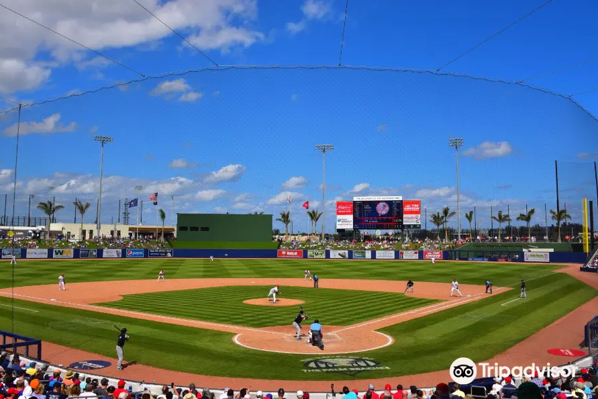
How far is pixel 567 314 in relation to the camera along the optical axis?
2843 centimetres

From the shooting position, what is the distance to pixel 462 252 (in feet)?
261

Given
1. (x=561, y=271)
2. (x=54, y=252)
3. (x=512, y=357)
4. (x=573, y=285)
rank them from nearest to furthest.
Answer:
(x=512, y=357)
(x=573, y=285)
(x=561, y=271)
(x=54, y=252)

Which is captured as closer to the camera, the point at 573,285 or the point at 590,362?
the point at 590,362

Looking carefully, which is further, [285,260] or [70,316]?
[285,260]

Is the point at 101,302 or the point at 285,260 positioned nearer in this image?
the point at 101,302

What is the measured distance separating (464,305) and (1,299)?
3198cm

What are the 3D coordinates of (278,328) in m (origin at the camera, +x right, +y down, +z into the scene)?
(-1.01, 6.50, 23.47)

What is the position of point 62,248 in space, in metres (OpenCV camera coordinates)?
(-38.46, 7.92, 75.85)

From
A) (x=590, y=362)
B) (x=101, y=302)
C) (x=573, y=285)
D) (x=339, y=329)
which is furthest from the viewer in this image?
(x=573, y=285)

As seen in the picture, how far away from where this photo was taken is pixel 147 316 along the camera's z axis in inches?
1049

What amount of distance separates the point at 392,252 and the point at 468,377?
236 ft

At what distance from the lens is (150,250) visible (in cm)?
7904

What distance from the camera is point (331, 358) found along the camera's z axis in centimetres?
1800

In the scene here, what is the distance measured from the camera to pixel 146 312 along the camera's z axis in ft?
92.7

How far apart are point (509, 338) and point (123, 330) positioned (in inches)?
660

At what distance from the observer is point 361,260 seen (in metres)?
77.6

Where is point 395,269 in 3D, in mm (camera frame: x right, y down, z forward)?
(12970, 9338, 62693)

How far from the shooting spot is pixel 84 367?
1651 centimetres

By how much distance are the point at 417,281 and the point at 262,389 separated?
37.4 metres

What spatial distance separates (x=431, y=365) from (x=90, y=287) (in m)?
33.6

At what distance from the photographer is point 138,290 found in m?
39.5

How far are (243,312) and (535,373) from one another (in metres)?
18.1
